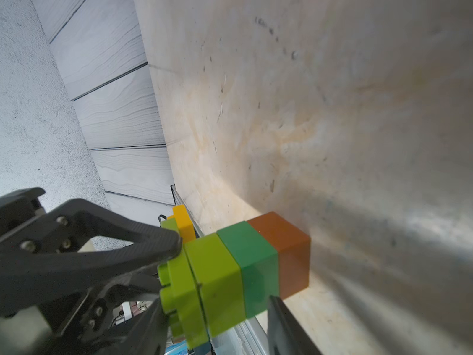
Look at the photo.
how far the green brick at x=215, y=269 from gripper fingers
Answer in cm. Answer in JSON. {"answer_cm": 2.1}
